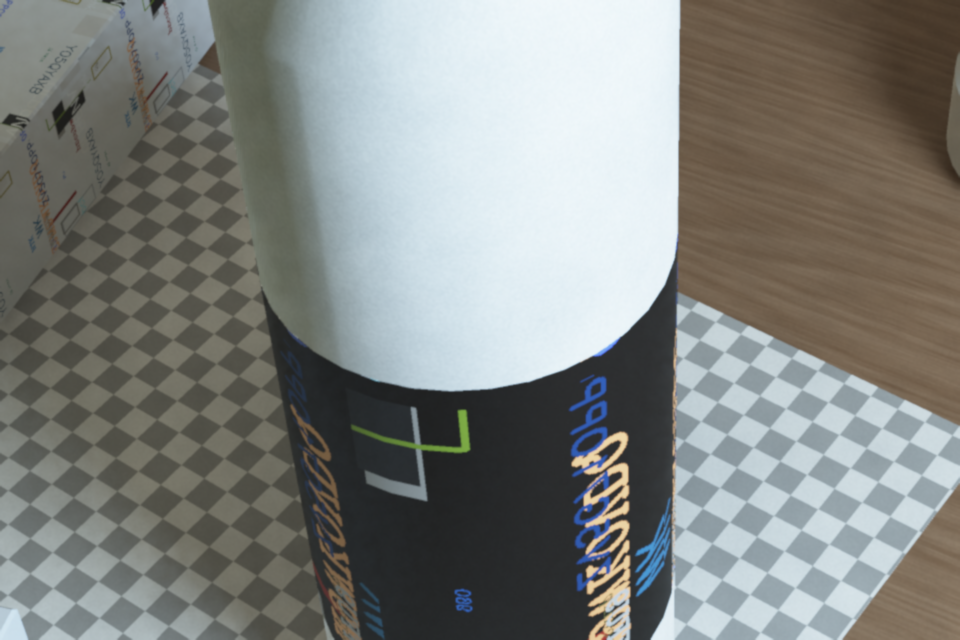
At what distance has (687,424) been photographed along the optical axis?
24.64 inches

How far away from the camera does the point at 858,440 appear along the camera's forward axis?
618 mm

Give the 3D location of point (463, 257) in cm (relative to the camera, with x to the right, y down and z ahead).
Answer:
(-0.3, -1.1, 40.6)

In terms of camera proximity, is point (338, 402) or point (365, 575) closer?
point (338, 402)

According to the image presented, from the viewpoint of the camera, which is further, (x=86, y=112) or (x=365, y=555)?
(x=86, y=112)

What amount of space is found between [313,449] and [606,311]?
3.07 inches

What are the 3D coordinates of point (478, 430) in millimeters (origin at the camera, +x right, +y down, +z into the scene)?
(0, 22, 441)

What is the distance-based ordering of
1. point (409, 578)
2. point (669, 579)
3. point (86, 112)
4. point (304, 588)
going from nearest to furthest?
point (409, 578), point (669, 579), point (304, 588), point (86, 112)

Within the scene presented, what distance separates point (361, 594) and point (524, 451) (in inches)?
2.81

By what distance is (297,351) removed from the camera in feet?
1.472

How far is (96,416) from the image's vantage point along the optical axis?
2.103 ft

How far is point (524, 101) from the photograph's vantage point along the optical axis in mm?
382

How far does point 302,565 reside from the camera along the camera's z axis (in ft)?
1.968

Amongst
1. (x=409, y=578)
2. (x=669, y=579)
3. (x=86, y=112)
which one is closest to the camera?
(x=409, y=578)

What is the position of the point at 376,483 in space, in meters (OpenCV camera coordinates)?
(-0.022, 0.034, 0.462)

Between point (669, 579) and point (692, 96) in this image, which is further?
point (692, 96)

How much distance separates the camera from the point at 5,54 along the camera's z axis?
2.214 ft

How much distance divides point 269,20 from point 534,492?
125mm

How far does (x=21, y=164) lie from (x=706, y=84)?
0.223m

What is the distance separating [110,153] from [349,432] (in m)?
0.278

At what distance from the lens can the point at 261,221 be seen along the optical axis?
0.429 meters

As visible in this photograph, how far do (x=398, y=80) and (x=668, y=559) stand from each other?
0.606 ft

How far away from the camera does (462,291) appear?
41.2 cm
